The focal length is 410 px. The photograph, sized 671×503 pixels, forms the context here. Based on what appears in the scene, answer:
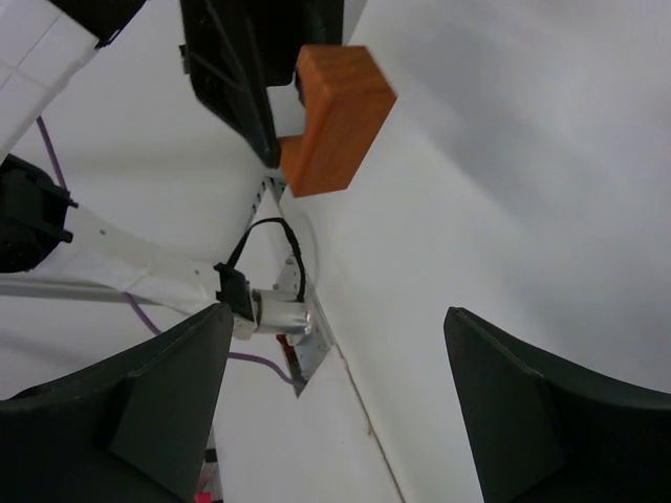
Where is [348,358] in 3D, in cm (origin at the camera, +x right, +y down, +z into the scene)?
(0.7, 13.2, 53.4)

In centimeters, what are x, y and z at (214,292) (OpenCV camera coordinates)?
(-16.4, 4.6, 52.6)

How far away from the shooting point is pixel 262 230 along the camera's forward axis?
2.700ft

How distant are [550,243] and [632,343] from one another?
91 mm

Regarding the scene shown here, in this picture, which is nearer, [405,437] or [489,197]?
[489,197]

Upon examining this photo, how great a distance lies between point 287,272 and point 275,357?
0.486 feet

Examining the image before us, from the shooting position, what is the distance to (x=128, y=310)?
956 mm

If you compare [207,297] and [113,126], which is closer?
[207,297]

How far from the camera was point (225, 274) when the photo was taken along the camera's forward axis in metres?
0.56

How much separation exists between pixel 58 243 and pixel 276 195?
0.46m

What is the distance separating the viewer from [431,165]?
0.45 m

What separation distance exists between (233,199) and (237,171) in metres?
0.07

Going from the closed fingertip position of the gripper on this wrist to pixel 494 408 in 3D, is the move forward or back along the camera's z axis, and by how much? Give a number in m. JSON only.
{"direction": "back", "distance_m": 0.048}

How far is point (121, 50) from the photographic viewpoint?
25.00 inches

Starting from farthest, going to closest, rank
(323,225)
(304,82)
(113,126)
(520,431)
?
(113,126)
(323,225)
(304,82)
(520,431)

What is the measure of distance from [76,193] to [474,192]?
727 mm

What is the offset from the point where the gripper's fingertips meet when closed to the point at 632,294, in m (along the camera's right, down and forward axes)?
(0.195, 0.004, 0.122)

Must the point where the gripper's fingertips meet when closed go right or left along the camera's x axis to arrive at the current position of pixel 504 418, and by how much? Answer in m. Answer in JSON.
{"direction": "right", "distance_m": 0.040}

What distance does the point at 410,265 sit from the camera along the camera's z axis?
458 mm

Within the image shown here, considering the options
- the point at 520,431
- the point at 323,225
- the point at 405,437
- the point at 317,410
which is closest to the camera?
the point at 520,431

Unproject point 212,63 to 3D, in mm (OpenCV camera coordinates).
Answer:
(-66, -98, 208)

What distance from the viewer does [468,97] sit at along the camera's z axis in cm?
41.6

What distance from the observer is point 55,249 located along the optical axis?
38.7cm

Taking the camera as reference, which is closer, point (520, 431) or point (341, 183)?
point (520, 431)

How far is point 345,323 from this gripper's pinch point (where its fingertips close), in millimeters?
409

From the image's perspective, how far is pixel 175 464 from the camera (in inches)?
3.91

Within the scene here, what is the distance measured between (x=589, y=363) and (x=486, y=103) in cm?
25.0
